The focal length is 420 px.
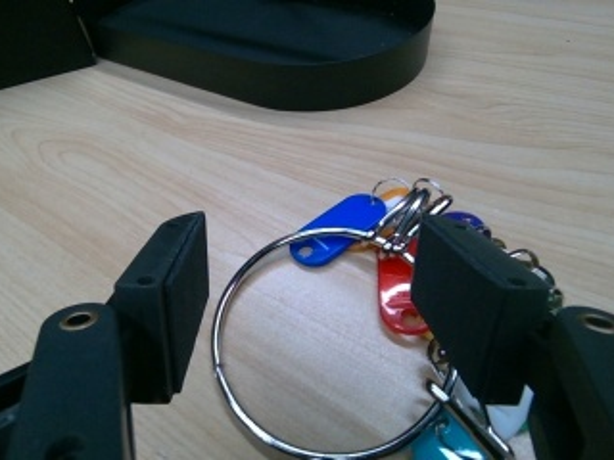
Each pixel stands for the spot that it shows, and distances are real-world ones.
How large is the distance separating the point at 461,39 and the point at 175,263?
29.6cm

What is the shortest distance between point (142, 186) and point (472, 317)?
180 millimetres

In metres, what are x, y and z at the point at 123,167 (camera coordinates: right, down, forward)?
(-0.101, -0.034, 0.222)

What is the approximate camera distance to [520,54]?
28.3cm

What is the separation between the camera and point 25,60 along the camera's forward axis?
28.5cm

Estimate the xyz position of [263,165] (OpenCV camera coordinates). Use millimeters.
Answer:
(-23, -34, 218)

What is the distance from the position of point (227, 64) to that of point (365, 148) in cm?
9.9

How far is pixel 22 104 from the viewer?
0.899 feet

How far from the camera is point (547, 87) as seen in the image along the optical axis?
0.837ft

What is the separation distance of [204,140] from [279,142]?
4.3 cm

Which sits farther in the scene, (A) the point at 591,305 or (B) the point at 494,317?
(A) the point at 591,305

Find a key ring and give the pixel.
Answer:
(256,317)

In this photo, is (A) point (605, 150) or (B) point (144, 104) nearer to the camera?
(A) point (605, 150)

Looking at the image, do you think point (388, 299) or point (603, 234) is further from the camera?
point (603, 234)

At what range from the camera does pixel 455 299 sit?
0.09 metres

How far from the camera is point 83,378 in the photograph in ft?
0.18

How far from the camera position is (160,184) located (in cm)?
21.1

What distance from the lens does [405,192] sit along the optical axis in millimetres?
194
